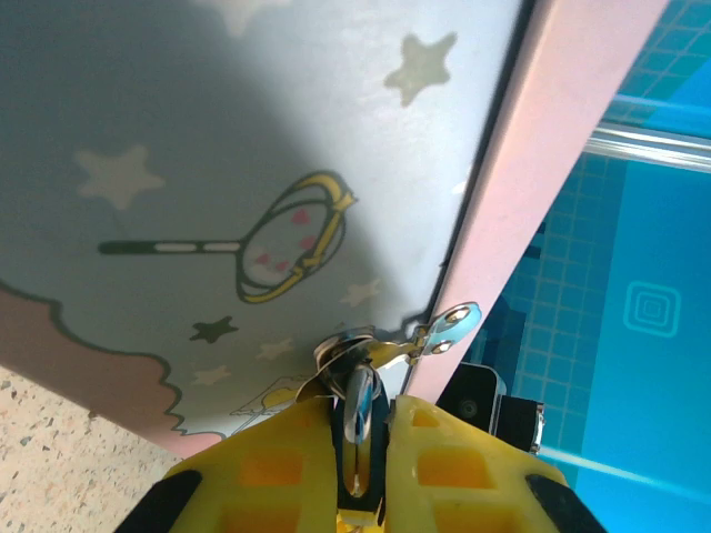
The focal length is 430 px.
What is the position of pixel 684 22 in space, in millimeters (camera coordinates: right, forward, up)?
(378, 492, 279)

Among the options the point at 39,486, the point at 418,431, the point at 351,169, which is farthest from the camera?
the point at 39,486

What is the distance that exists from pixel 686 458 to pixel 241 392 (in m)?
0.753

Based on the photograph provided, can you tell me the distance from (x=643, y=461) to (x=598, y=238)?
1.092 ft

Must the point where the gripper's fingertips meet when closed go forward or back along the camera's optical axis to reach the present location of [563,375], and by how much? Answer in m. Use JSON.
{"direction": "forward", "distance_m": 0.557}

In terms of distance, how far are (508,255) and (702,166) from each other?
2.660ft

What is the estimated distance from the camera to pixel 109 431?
0.194m

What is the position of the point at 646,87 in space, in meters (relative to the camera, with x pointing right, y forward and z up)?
(0.405, 0.596, 0.249)

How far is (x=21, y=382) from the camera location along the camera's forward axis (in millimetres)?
142

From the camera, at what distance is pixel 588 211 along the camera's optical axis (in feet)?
2.286

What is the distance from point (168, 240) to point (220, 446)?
4.1 cm

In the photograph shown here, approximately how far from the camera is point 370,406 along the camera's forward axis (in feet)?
0.237

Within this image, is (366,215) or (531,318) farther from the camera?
(531,318)

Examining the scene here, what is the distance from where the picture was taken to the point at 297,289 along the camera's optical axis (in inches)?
2.41

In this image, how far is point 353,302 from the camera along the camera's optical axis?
0.229 ft

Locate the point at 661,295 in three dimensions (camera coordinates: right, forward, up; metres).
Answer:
(0.469, 0.655, -0.046)

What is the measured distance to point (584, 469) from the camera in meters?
0.619

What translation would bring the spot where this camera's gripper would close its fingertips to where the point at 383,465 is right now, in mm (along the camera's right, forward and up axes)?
(4, -19, 0)

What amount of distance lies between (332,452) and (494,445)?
0.027 m

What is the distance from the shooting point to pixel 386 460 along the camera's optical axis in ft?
0.245

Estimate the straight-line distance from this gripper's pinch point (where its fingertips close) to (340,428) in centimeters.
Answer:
1.8

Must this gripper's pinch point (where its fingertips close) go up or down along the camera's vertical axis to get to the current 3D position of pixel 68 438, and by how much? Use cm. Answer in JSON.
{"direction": "down", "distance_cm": 3.4}

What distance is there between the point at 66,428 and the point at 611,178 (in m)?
0.784

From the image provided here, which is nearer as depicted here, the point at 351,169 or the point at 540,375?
the point at 351,169

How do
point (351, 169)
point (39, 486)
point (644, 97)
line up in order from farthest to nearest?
point (644, 97) → point (39, 486) → point (351, 169)

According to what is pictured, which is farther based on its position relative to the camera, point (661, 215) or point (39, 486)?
point (661, 215)

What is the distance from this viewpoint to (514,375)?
0.659m
